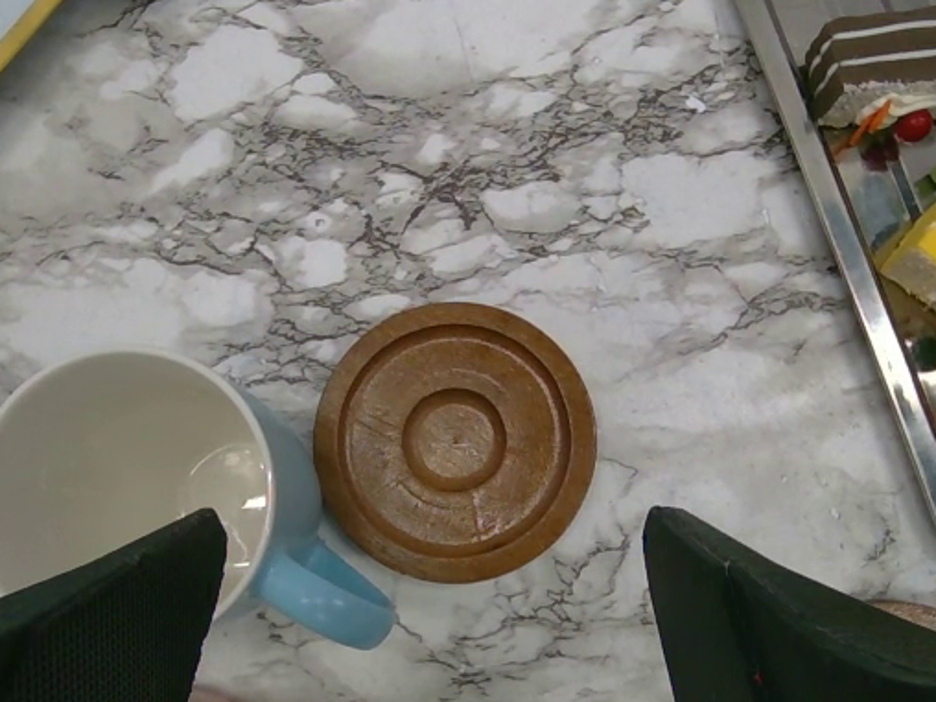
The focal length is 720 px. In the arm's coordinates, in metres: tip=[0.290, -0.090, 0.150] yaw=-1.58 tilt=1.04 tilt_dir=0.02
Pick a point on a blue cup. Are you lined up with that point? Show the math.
Blue cup: at (120, 443)
Where the gripper would land if lowered straight down: (464, 539)
Gap right in the picture ≈ -0.110 m
Gap up in the picture ≈ 0.031 m
Picture right, in the arm's axes = (cos(yaw), sin(yaw)) = (cos(-1.58), sin(-1.58)) = (-0.009, -1.000)
Picture up, in the arm's axes = (-sin(yaw), cos(yaw)) = (1.000, -0.009)
Move = gap right * picture right + gap up * picture up = -0.110 * (-0.009, -1.000) + 0.031 * (1.000, -0.009) = (0.032, 0.110) m
Target = tip + move = (0.290, -0.090) + (0.032, 0.110) = (0.322, 0.020) m
Distance to move = sqrt(0.032^2 + 0.110^2) = 0.115 m
Lined up (within 0.02 m)? 0.115 >= 0.02, so no
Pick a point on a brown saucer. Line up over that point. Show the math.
Brown saucer: at (456, 433)
Where the gripper would land if lowered straight down: (464, 539)
Gap right in the picture ≈ -0.002 m
Gap up in the picture ≈ 0.041 m
Picture right, in the arm's axes = (cos(yaw), sin(yaw)) = (cos(-1.58), sin(-1.58)) = (-0.009, -1.000)
Picture up, in the arm's axes = (-sin(yaw), cos(yaw)) = (1.000, -0.009)
Move = gap right * picture right + gap up * picture up = -0.002 * (-0.009, -1.000) + 0.041 * (1.000, -0.009) = (0.041, 0.002) m
Target = tip + move = (0.290, -0.090) + (0.041, 0.002) = (0.331, -0.088) m
Distance to move = sqrt(0.041^2 + 0.002^2) = 0.041 m
Lined up already (within 0.02 m)? 0.041 >= 0.02, so no
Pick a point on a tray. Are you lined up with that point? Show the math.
Tray: at (865, 205)
Where the gripper would land if lowered straight down: (464, 539)
Gap right in the picture ≈ 0.166 m
Gap up in the picture ≈ 0.135 m
Picture right, in the arm's axes = (cos(yaw), sin(yaw)) = (cos(-1.58), sin(-1.58)) = (-0.009, -1.000)
Picture up, in the arm's axes = (-sin(yaw), cos(yaw)) = (1.000, -0.009)
Move = gap right * picture right + gap up * picture up = 0.166 * (-0.009, -1.000) + 0.135 * (1.000, -0.009) = (0.134, -0.167) m
Target = tip + move = (0.290, -0.090) + (0.134, -0.167) = (0.424, -0.257) m
Distance to move = sqrt(0.134^2 + (-0.167)^2) = 0.214 m
Lined up (within 0.02 m)? 0.214 >= 0.02, so no
